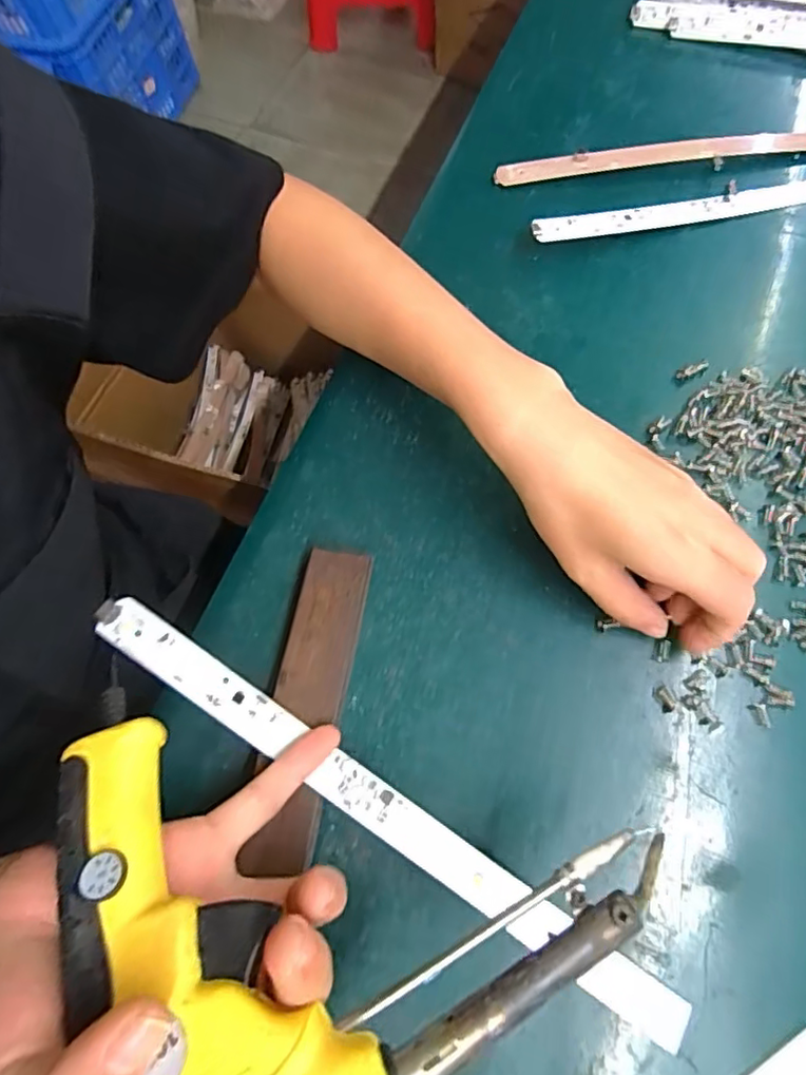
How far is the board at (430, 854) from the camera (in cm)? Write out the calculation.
Endpoints: (100, 605), (683, 1031)
Physical size ≈ 29.8 cm
Size in pixels = √((683 - 100)² + (1031 - 605)²) = 722 px
Focal length ≈ 610 px
Distance from the camera = focal length · physical size / size in pixels = 610 · 29.8 / 722 = 25.2 cm
